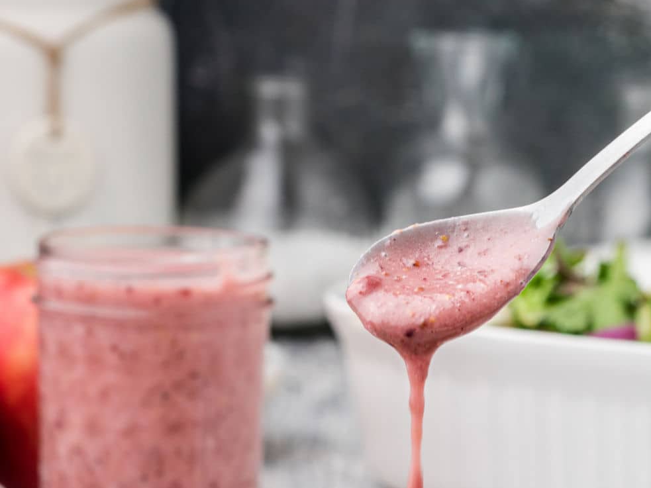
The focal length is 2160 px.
[request] Determine the length of the spoon bowl at column 447, row 275. A rough figure will do.
[reply] 6 centimetres
[request] The spoon bowl at column 447, row 275: how wide? A rough figure will do.
[reply] 3 centimetres
[request] At what distance from the camera does the spoon bowl at column 447, row 275 appear? A rough figure will do.
[reply] 64 centimetres
